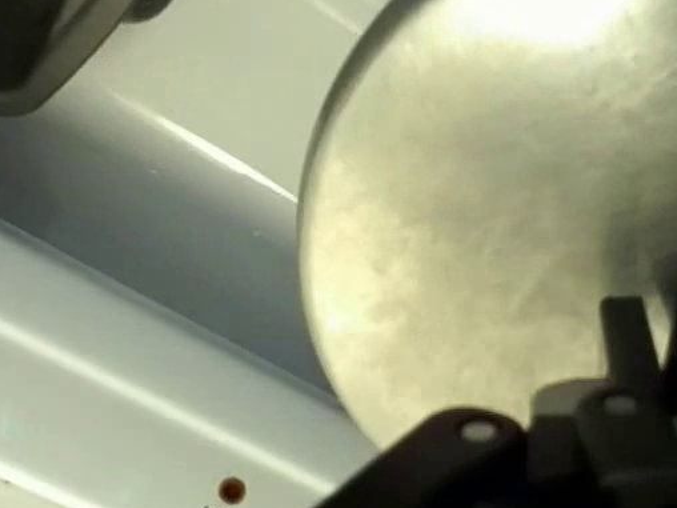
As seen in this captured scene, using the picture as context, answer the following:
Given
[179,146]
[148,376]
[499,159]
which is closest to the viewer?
[499,159]

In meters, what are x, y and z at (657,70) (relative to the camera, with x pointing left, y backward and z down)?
(-0.047, -0.139, -0.027)

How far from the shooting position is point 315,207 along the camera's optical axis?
16.8cm

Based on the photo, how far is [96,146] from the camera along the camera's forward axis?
0.42m

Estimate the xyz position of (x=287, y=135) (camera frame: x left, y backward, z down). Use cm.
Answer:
(1.9, -40.3, -4.8)

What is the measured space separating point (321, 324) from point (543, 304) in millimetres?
41

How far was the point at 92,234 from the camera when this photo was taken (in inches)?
17.09

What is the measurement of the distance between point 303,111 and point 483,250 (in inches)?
9.56

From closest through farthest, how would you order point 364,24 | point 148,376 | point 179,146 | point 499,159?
1. point 499,159
2. point 148,376
3. point 364,24
4. point 179,146

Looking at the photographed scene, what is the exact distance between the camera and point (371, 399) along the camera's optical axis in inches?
7.32

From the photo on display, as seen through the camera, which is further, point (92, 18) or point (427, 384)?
point (92, 18)

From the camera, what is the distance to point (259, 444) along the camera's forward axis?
301 mm

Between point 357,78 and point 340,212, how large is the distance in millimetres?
24

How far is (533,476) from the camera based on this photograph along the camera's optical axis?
118 millimetres

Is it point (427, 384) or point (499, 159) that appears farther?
point (427, 384)

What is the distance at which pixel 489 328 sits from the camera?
6.73 inches

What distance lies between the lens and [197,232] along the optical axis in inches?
16.95

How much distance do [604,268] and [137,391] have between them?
0.568ft

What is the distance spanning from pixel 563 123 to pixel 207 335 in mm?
191

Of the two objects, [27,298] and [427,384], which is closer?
[427,384]

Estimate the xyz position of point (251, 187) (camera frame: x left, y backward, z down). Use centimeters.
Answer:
(3.4, -41.8, -2.8)

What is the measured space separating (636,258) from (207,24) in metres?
0.26

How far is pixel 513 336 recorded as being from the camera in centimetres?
17.1
